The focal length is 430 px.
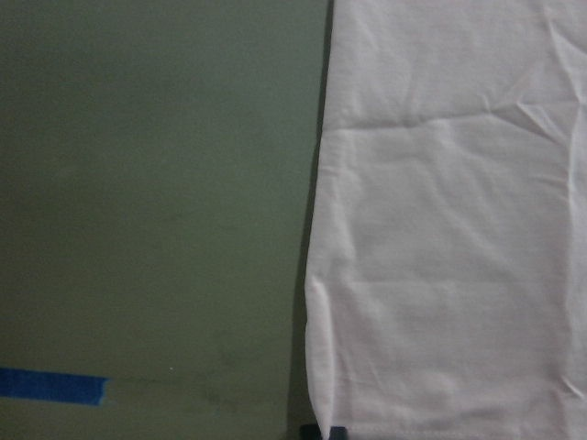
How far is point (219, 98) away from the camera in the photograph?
0.165 m

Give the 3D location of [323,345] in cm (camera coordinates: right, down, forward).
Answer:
(1.1, 4.6, 16.1)

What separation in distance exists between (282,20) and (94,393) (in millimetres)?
158

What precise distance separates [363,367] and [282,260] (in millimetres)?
51

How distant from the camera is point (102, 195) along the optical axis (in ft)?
0.522

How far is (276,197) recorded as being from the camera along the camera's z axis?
6.47 inches

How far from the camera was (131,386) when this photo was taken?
15.5 cm

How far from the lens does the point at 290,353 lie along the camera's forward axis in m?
0.160

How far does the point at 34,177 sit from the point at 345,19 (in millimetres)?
135

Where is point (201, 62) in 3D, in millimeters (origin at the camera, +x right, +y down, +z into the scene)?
(-36, -62, 166)

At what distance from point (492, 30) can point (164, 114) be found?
5.43 inches

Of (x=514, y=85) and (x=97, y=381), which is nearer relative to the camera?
(x=97, y=381)

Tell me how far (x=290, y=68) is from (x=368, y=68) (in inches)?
1.24

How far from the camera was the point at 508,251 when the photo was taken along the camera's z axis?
0.559ft

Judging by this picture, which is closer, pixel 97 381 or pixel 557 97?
pixel 97 381

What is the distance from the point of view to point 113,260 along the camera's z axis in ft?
0.517

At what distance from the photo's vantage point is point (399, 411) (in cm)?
16.2

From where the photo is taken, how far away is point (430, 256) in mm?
168

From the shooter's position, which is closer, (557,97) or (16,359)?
(16,359)

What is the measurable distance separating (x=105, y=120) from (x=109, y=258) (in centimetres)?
5.2

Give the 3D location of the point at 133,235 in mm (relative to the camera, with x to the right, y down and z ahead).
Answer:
(-60, 5, 159)
